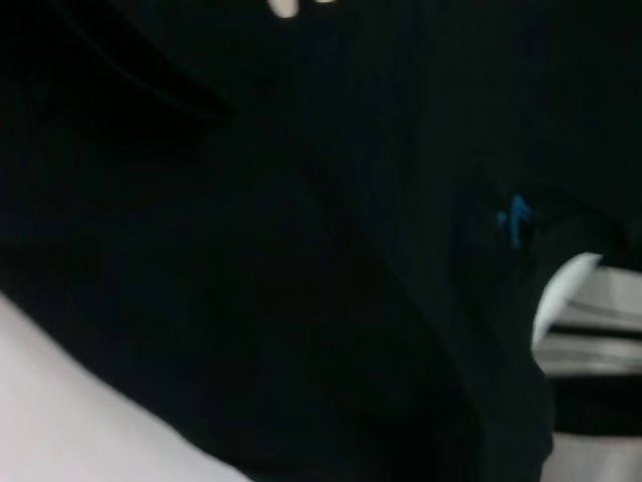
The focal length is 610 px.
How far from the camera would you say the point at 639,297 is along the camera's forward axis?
2.722ft
